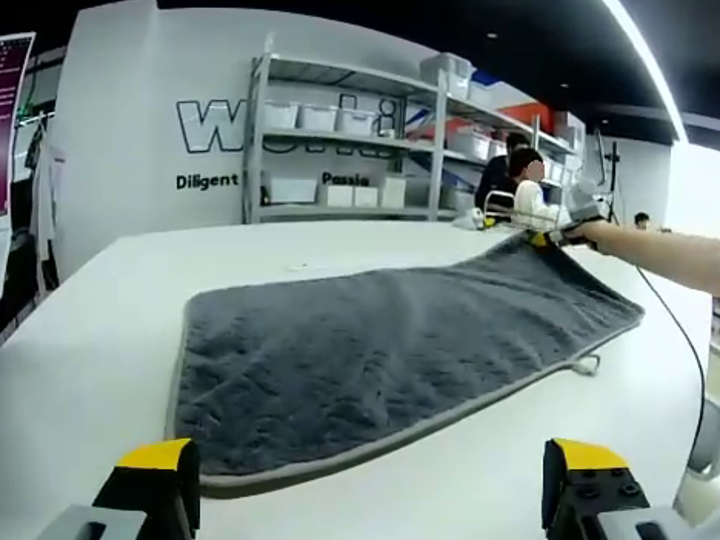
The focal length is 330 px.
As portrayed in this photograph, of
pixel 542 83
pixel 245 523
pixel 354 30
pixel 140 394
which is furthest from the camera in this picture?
pixel 542 83

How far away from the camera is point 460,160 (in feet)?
10.845

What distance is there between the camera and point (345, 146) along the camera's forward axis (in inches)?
114.73

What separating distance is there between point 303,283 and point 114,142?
2.516 m

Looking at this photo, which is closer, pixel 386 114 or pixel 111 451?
pixel 111 451

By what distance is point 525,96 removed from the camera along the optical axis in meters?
4.005

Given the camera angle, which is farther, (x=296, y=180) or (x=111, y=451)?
(x=296, y=180)

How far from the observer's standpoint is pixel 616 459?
68 millimetres

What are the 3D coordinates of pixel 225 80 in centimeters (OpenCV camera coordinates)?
(-112.3, -161.4, 223.7)

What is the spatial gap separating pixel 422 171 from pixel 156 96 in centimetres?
266.4

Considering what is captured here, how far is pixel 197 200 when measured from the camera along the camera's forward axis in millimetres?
2413

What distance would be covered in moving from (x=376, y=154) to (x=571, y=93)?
339.4 centimetres

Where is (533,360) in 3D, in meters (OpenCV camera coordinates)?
(0.171, 0.086, 0.279)

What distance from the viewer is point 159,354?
0.261 metres

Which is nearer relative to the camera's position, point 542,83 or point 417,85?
point 417,85

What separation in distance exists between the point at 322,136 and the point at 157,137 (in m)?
1.336

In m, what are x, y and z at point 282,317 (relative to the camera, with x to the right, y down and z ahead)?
(-0.085, 0.051, 0.346)

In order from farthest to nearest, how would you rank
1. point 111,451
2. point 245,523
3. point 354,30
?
1. point 354,30
2. point 111,451
3. point 245,523

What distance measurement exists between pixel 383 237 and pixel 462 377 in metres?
0.687

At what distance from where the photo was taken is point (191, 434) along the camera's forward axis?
16.3cm

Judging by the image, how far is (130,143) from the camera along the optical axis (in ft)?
6.386

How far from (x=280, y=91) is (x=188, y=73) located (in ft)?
2.739

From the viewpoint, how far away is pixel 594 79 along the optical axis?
2993 millimetres
